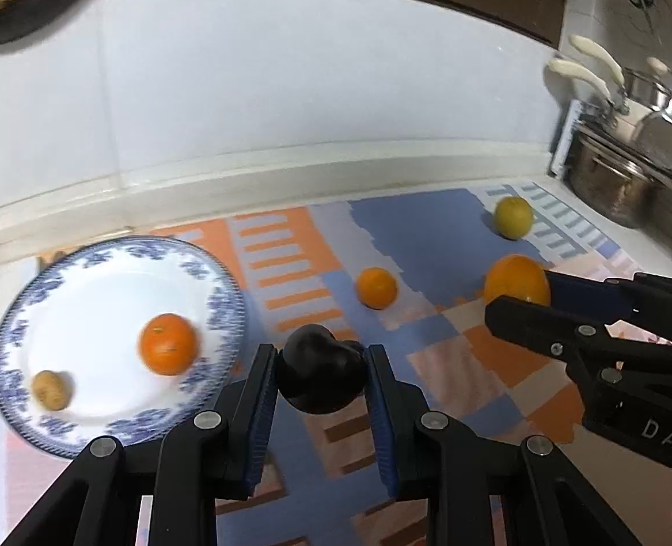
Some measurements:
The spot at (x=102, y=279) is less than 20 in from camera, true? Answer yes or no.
yes
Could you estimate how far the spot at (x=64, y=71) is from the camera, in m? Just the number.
0.210
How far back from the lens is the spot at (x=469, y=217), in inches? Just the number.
16.1
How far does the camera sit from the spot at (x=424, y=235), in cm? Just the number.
36.9
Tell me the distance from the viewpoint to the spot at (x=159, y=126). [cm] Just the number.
29.5
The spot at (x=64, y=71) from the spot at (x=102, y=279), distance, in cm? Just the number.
20.1
